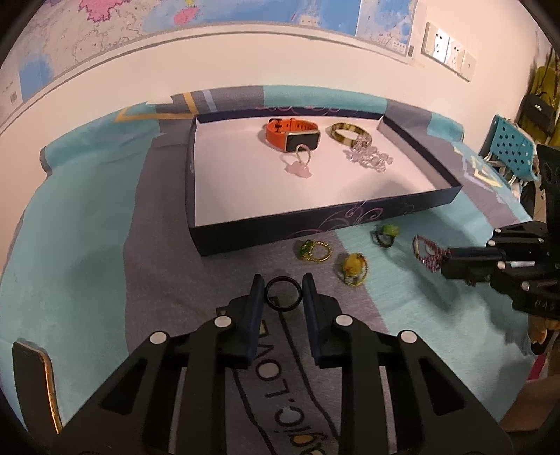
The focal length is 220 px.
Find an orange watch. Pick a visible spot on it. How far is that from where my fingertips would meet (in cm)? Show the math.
Where the fingertips would meet: at (281, 281), depth ≈ 13.1 cm
Orange watch: at (280, 136), depth ≈ 21.9 cm
Ahead = object depth - fingertip depth = 21.9 - 13.1 = 8.8 cm
Right of the fingertips ≈ -0.1 cm
Down from the fingertips ≈ -13.1 cm
Total distance = √(ahead² + right² + down²) = √(8.8² + (-0.1)² + (-13.1)²) = 15.8 cm
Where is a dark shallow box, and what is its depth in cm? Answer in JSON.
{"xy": [244, 201], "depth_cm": 17.9}
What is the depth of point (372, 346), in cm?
6.2
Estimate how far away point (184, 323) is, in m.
0.112
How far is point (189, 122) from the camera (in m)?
0.287
